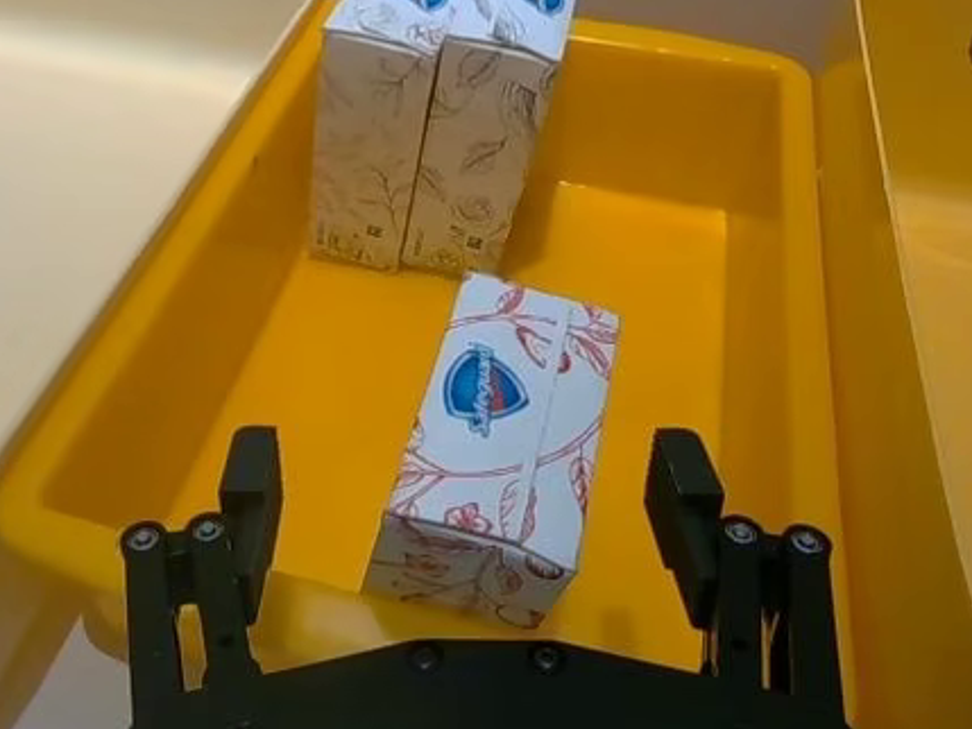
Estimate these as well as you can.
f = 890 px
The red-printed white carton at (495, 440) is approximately 3.4 cm in width.
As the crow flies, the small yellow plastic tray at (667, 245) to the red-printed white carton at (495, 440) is 20.6 cm.
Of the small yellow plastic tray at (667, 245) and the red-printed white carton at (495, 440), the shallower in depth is the red-printed white carton.
